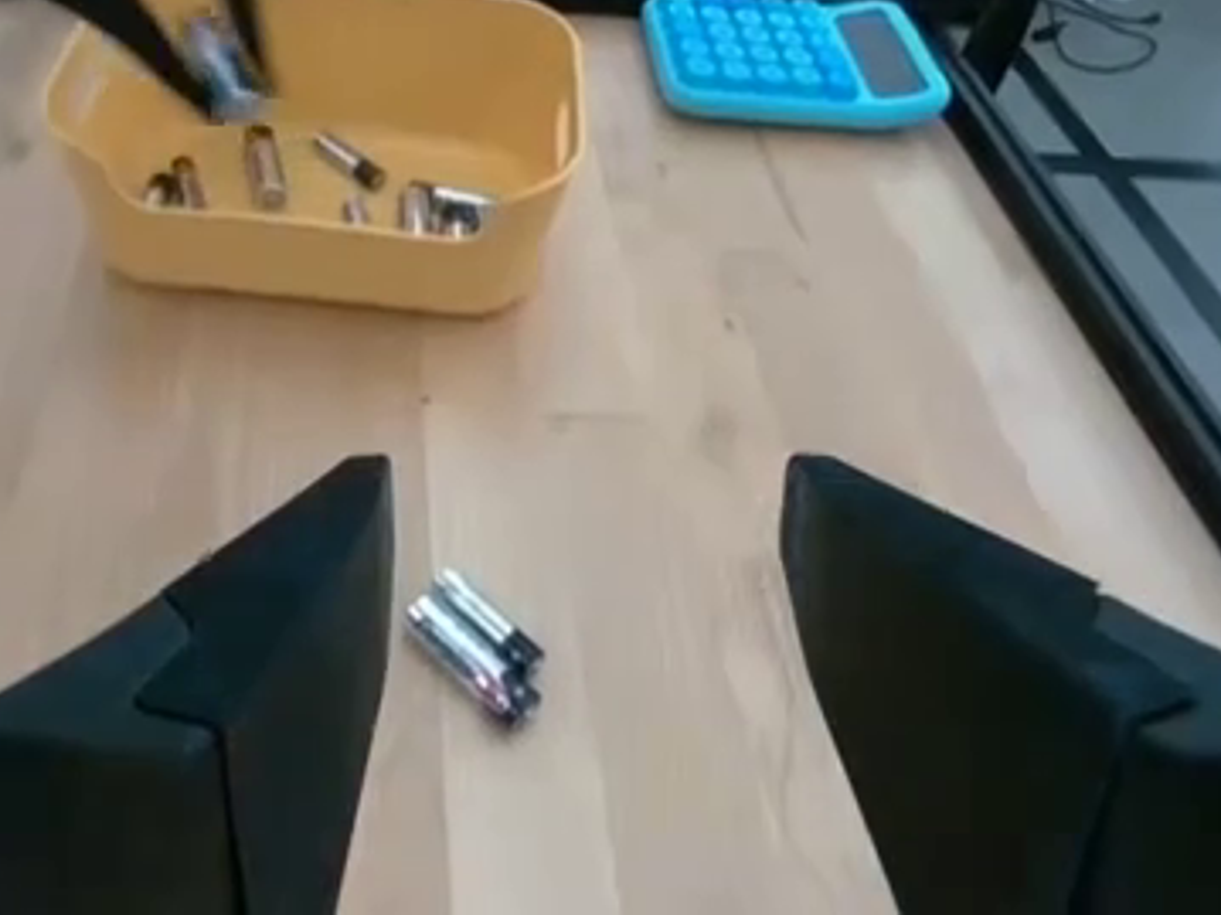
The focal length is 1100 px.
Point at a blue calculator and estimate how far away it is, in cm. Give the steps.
Pixel: (773, 59)
Opposite edges: (651, 49), (940, 69)
Size in the image = √((940 - 651)² + (69 - 49)²) = 290 px
Real size ≈ 16.3 cm
Depth = focal length × real size / size in the image = 1100 × 16.3 / 290 = 61.8 cm
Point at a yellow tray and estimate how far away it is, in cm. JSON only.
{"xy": [433, 69], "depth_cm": 52.1}
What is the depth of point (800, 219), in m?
0.54
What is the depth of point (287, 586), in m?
0.07
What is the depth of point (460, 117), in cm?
53.4
